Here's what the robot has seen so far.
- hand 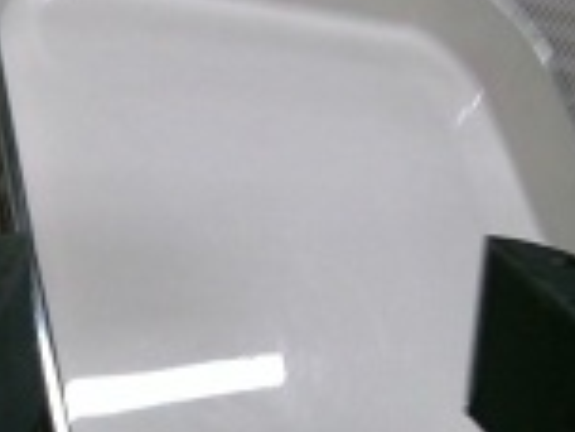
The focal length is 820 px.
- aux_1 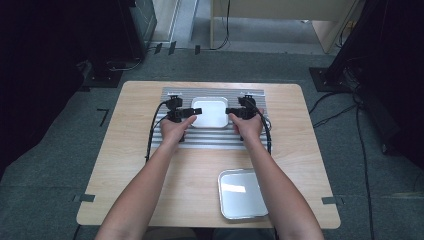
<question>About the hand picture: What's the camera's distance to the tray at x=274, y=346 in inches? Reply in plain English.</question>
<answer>That's 6.0 inches.</answer>
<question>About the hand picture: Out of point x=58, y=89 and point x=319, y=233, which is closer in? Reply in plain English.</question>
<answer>Point x=58, y=89 sits closer.</answer>
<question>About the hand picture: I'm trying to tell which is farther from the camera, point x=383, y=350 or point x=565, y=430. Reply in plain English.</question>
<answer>Point x=383, y=350 is the more distant one.</answer>
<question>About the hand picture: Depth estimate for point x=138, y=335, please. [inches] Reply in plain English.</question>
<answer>Depth: 5.4 inches.</answer>
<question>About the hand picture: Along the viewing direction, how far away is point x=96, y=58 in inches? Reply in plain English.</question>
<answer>It's roughly 6.2 inches from the lens.</answer>
